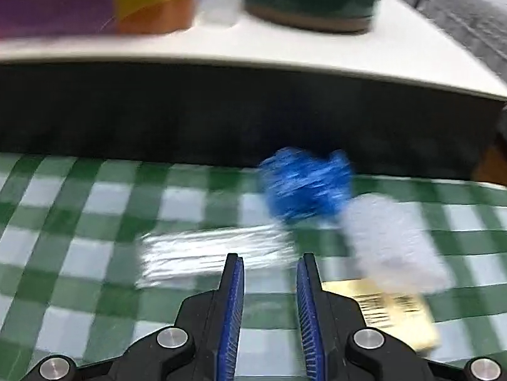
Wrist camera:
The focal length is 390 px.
### Someone behind the camera is looking at the crumpled blue plastic wad at (304, 187). Which way should they turn their head to see the barcode at (397, 312), right or left?
right

### Suppose the picture is spun 180°: on which side of the barcode at (397, 312) does the crumpled blue plastic wad at (304, 187) land, right or left?
right

